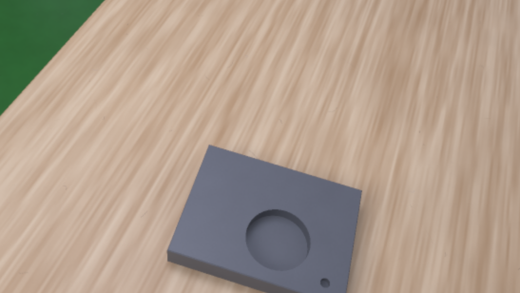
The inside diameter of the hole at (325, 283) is 0.2 in.
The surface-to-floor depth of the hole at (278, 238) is 0.3 in.
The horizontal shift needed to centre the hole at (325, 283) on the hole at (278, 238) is 1.2 in.
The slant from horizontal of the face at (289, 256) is 0°.
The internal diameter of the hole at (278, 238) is 1.3 in.
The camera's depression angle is 55°.
